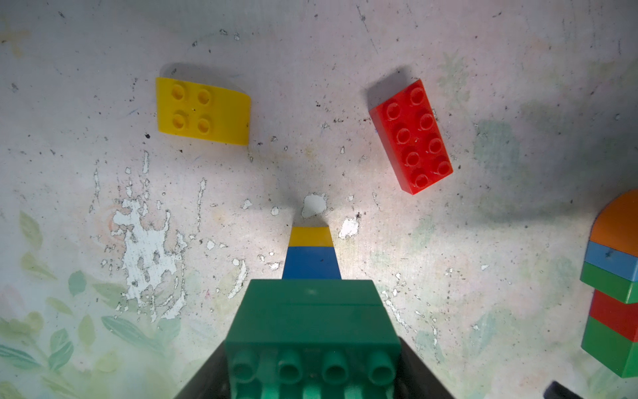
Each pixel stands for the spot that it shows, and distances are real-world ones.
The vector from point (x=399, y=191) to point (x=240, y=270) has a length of 14.8 cm.
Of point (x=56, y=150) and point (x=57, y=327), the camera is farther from point (x=57, y=327).
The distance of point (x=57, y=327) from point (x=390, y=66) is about 36.0 cm.
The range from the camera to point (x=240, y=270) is 19.7 cm.
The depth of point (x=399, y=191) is 17.8 cm.
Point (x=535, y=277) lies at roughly 20.2 cm from the camera.
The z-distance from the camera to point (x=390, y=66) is 15.3 cm.
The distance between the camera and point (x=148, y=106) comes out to 15.9 cm.
